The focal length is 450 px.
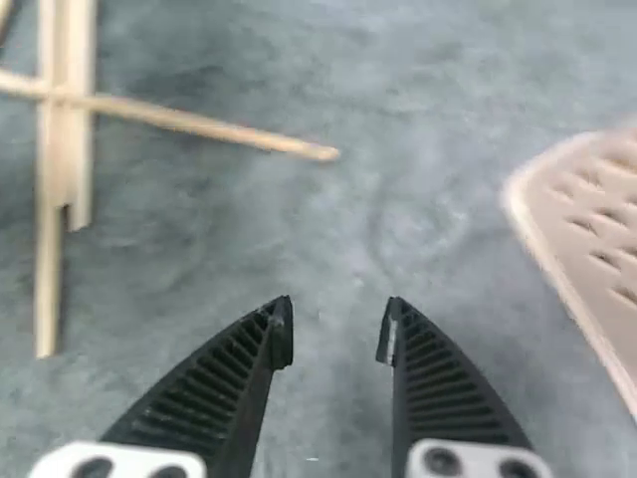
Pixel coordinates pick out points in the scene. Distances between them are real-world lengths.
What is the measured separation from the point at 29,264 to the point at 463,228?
0.18m

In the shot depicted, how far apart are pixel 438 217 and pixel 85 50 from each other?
167 mm

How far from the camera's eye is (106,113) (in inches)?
7.59

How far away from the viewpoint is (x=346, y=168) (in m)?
0.20

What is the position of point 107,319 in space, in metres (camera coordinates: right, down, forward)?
(-0.082, 0.033, 0.180)

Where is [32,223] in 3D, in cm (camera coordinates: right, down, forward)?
(-11.2, -0.4, 18.1)

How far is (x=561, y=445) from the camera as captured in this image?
0.19 m

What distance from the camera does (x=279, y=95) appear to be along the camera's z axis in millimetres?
204

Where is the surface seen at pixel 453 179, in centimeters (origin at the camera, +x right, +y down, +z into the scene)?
(6.3, -2.5, 20.6)

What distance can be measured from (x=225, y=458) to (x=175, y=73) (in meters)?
0.17

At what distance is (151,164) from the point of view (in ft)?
0.63

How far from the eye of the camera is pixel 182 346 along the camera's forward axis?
0.18 metres

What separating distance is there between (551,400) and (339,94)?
6.42 inches

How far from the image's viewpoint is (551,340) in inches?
7.81

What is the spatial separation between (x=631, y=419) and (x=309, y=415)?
5.59 inches

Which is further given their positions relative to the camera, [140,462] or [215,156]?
[215,156]

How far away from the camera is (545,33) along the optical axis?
8.94 inches

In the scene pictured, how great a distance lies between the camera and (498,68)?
220 mm

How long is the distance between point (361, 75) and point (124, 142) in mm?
110

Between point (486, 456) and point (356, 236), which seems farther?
point (356, 236)

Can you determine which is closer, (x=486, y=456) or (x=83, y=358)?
(x=486, y=456)
